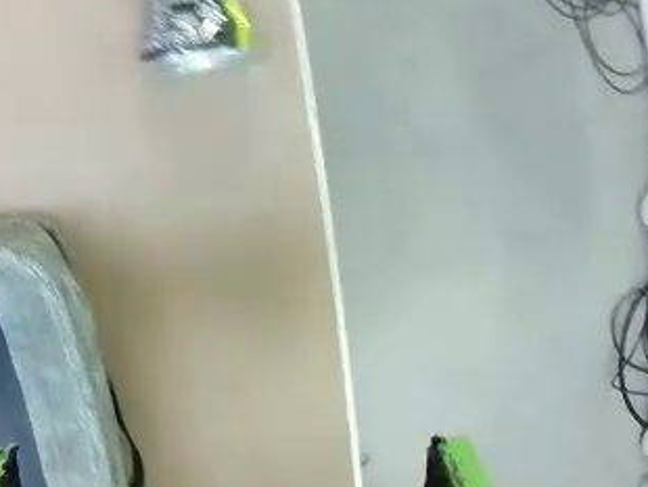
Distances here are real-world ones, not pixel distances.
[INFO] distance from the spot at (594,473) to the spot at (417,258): 0.65 m
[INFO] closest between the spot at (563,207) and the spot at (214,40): the spot at (214,40)
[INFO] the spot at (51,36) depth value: 0.32 m
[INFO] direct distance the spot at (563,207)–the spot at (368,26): 0.50 m
